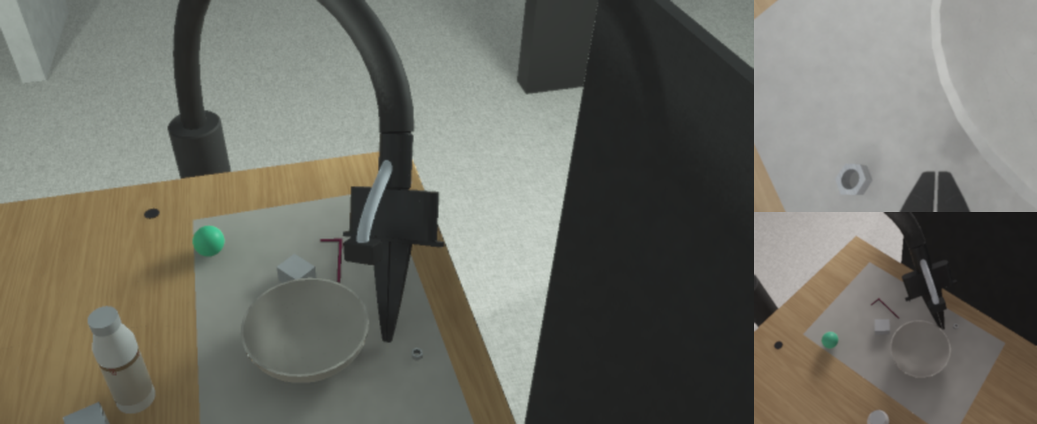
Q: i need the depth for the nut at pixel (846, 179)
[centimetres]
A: about 13.2 centimeters
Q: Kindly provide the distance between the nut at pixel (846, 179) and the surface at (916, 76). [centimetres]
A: about 5.8 centimeters
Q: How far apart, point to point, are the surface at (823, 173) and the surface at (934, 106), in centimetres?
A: about 6.2 centimeters
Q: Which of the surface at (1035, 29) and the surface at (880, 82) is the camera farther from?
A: the surface at (880, 82)
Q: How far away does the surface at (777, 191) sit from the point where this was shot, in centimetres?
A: about 14.8 centimeters
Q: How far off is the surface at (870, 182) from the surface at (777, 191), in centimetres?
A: about 5.0 centimeters
